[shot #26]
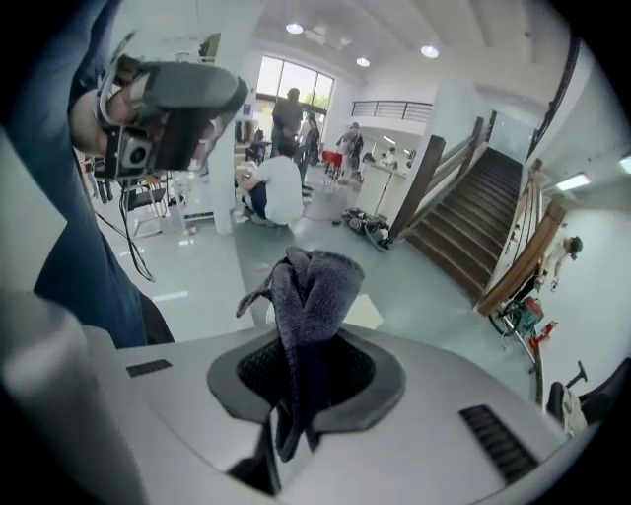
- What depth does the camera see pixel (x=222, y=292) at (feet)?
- Approx. 3.5 ft.
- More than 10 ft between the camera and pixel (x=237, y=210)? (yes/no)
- No.
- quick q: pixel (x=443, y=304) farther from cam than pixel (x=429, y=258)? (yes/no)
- No.
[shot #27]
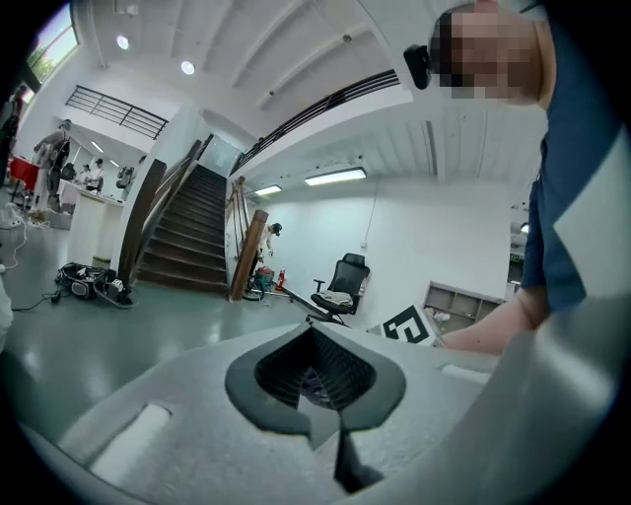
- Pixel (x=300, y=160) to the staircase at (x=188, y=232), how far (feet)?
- Approx. 7.8 ft.
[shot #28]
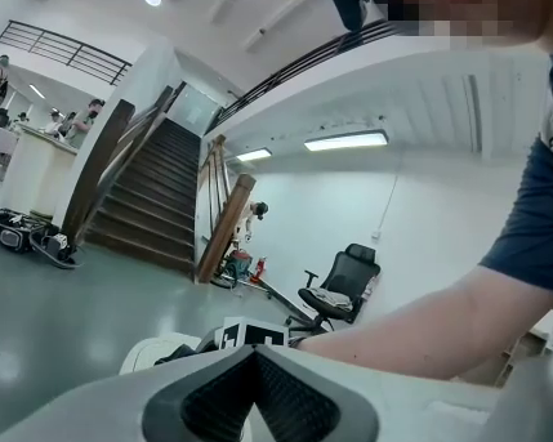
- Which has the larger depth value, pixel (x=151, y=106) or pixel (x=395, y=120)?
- Pixel (x=151, y=106).
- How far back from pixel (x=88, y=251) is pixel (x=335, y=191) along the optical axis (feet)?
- Approx. 5.3 ft.
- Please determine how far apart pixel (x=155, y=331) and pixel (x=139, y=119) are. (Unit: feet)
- Approx. 9.0 ft.
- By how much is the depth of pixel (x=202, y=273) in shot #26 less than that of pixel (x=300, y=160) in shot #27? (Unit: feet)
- 4.7 ft.
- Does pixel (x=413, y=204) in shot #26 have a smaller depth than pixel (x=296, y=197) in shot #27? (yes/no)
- Yes.
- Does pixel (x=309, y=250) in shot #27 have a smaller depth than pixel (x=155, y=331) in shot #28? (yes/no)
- No.
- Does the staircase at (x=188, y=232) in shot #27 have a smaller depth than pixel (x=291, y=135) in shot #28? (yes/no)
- Yes.
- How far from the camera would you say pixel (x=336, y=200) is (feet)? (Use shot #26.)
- Approx. 8.2 ft.
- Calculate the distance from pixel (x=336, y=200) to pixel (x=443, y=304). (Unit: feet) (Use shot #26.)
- Approx. 7.0 ft.
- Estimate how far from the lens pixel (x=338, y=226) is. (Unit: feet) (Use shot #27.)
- Approx. 8.6 ft.
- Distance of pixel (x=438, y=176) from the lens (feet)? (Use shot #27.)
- Approx. 5.1 ft.
